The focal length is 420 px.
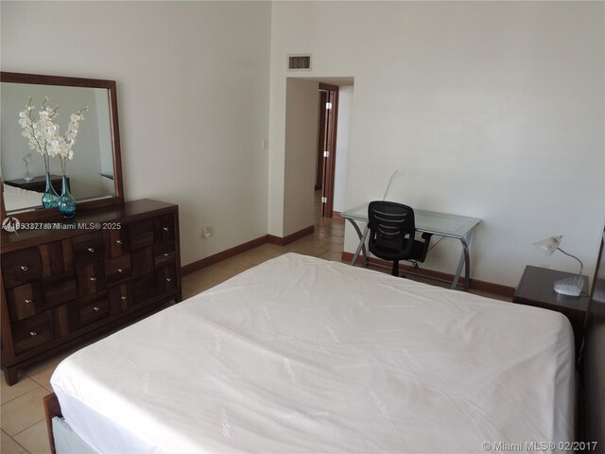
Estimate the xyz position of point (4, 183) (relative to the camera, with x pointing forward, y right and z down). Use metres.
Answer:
(2.58, -1.83, -0.27)

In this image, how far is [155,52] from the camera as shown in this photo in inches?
136

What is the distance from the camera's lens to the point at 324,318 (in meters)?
2.03

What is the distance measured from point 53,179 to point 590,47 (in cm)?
403

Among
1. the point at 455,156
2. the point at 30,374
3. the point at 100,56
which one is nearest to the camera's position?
the point at 30,374

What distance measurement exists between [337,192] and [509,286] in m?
3.19

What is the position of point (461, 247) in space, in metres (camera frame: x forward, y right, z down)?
(4.03, 1.53, 0.19)

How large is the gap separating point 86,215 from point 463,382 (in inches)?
103

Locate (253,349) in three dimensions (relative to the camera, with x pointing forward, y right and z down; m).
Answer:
(1.73, -0.20, 0.50)

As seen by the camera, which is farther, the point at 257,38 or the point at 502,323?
the point at 257,38

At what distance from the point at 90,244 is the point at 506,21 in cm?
361

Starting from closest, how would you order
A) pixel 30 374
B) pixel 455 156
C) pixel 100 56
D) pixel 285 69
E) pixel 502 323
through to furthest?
pixel 502 323 < pixel 30 374 < pixel 100 56 < pixel 455 156 < pixel 285 69

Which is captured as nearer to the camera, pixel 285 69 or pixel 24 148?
pixel 24 148

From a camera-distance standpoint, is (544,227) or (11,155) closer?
(11,155)

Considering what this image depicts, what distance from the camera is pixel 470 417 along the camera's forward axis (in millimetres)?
1386

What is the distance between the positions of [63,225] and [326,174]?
14.1ft

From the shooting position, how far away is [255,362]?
5.41 ft

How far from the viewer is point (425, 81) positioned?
12.8 feet

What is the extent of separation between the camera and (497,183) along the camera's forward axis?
3.73 meters

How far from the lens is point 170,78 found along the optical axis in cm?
362

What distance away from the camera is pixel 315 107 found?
528 centimetres

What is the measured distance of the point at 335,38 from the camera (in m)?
4.25

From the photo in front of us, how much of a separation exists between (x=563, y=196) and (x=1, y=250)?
3.99m
